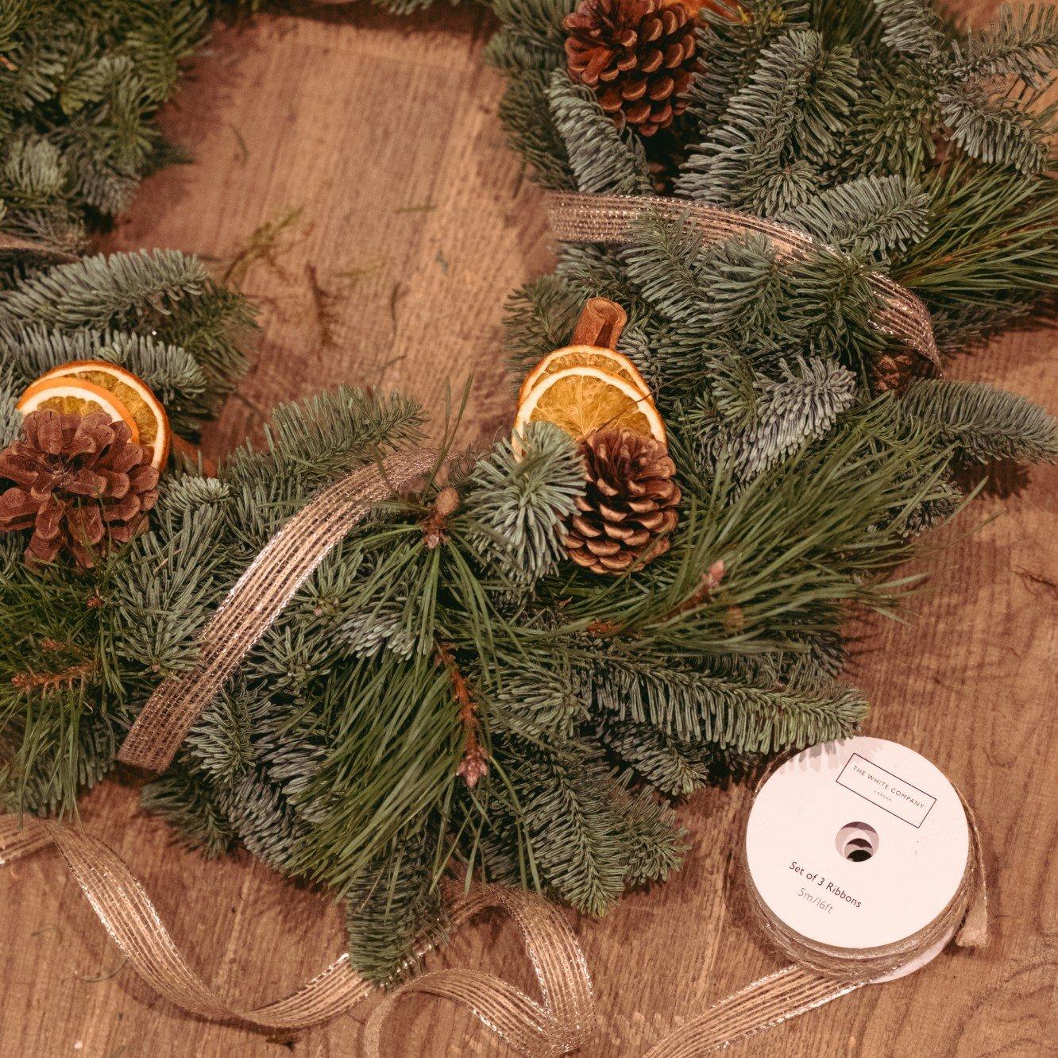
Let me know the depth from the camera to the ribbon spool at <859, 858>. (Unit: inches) 25.1
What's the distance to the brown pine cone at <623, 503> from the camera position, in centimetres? 57.7
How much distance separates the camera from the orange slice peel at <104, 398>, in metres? 0.610
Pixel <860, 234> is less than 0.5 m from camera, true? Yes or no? no
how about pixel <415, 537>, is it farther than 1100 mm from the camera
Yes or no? no
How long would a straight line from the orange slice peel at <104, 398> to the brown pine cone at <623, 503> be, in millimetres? 207
